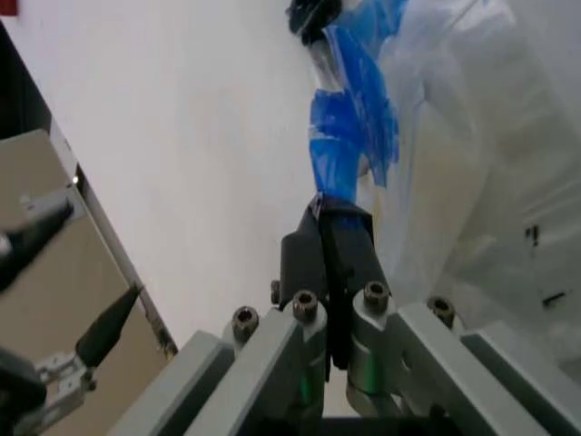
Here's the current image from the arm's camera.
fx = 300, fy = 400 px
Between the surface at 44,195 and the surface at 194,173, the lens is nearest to the surface at 194,173.
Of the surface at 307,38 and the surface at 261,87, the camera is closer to the surface at 307,38.
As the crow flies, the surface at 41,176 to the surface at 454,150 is 99.7 inches.
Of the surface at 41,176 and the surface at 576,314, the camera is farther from the surface at 41,176.
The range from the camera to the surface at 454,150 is 12.6 inches.
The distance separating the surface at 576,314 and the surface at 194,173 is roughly 23.2 inches.
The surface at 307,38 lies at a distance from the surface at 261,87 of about 4.7 inches.
